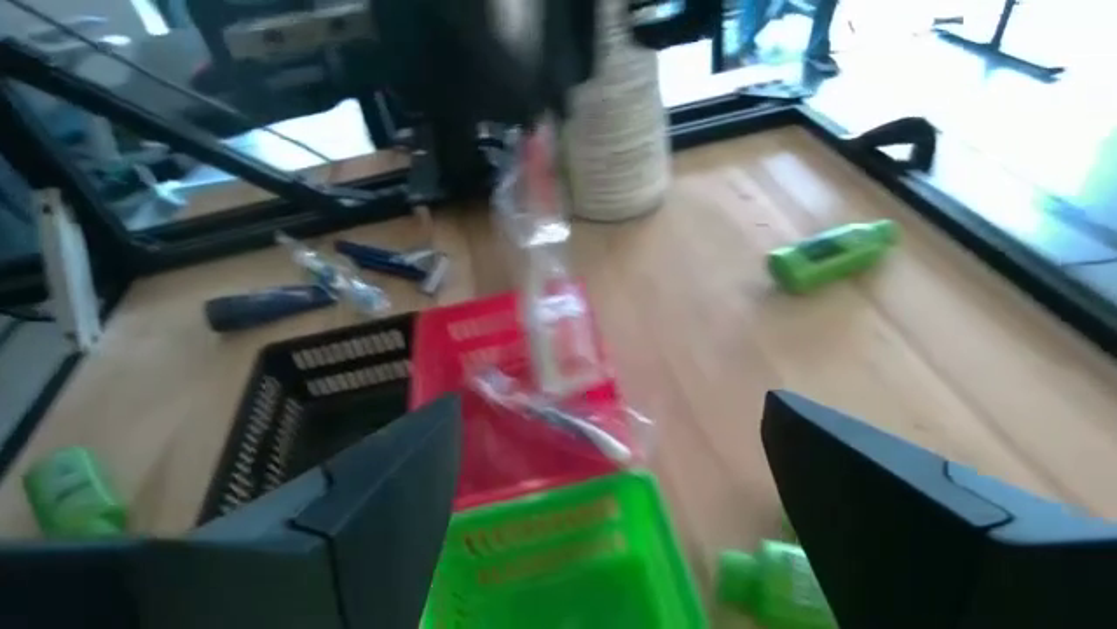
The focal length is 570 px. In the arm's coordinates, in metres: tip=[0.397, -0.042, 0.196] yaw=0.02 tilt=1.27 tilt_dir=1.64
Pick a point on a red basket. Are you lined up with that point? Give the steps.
Red basket: pixel (526, 456)
Spot straight below the gripper: below the image
Error right in the image: about -0.071 m
Error up in the image: about 0.142 m
Image right, in the arm's axes = (cos(yaw), sin(yaw)) = (cos(0.02), sin(0.02)) = (1.000, 0.020)
Image up, in the arm's axes = (-sin(yaw), cos(yaw)) = (-0.020, 1.000)
Move = error right * image right + error up * image up = -0.071 * (1.000, 0.020) + 0.142 * (-0.020, 1.000) = (-0.074, 0.141) m
Goal = tip + move = (0.397, -0.042) + (-0.074, 0.141) = (0.323, 0.099) m
Distance to move = sqrt((-0.074)^2 + 0.141^2) = 0.159 m
Lined up (within 0.02 m)? 0.159 >= 0.02, so no
